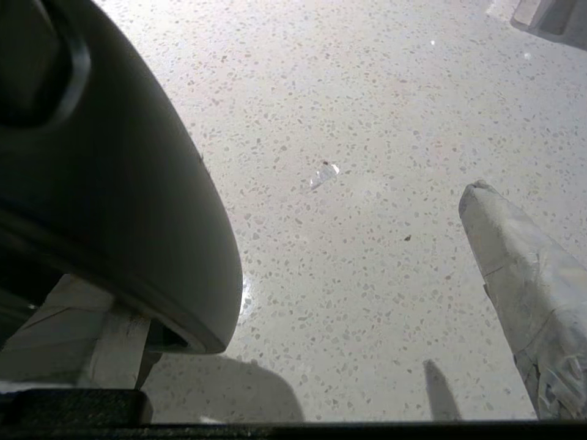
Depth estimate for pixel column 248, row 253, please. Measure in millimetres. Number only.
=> 237
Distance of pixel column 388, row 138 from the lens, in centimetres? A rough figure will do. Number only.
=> 27
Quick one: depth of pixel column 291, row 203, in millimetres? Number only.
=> 252
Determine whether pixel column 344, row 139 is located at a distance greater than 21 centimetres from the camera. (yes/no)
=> Yes
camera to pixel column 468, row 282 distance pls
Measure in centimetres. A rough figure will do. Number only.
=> 23
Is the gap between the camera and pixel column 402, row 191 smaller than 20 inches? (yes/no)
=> Yes
